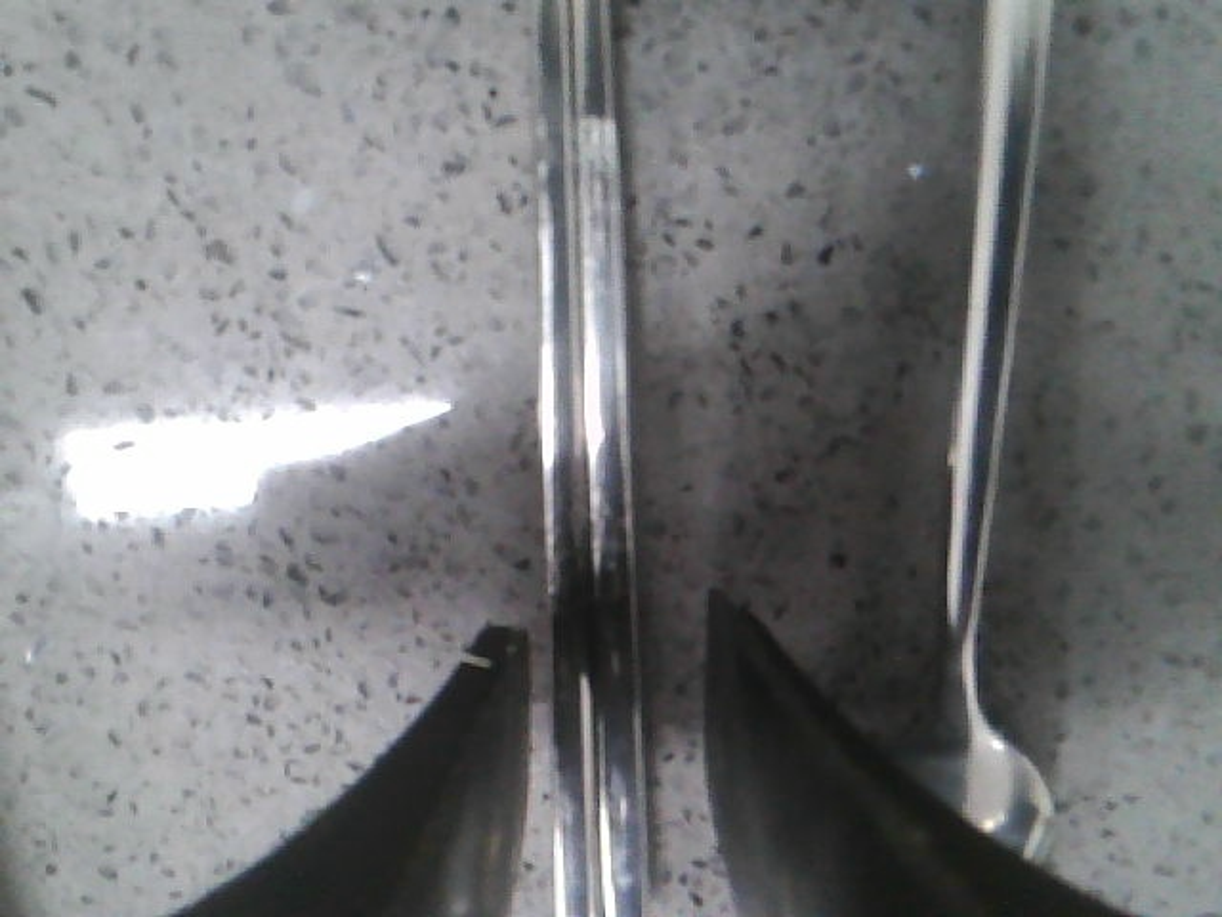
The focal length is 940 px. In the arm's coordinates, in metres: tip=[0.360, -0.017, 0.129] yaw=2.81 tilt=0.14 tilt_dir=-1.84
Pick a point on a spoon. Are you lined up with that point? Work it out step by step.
Spoon: pixel (965, 763)
Where the gripper would land: (628, 644)
Gap right in the picture ≈ 0.047 m
Gap up in the picture ≈ -0.019 m
Picture right, in the arm's axes = (cos(yaw), sin(yaw)) = (cos(2.81), sin(2.81)) = (-0.946, 0.326)
Picture up, in the arm's axes = (-sin(yaw), cos(yaw)) = (-0.326, -0.946)
Move = gap right * picture right + gap up * picture up = 0.047 * (-0.946, 0.326) + (-0.019) * (-0.326, -0.946) = (-0.038, 0.033) m
Target = tip + move = (0.360, -0.017) + (-0.038, 0.033) = (0.322, 0.016) m
Distance to move = sqrt((-0.038)^2 + 0.033^2) = 0.050 m
Lined up (within 0.02 m)? 0.050 >= 0.02, so no
